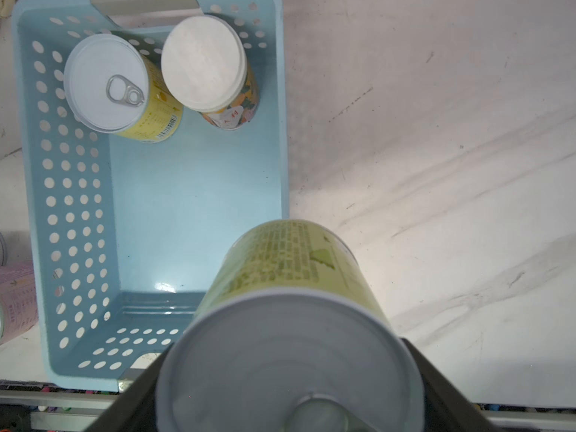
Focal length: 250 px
depth to the spot at (283, 226): 11 centimetres
the spot at (136, 189) camera depth: 28 centimetres
est. distance the spot at (136, 189) to the spot at (132, 156): 3 centimetres
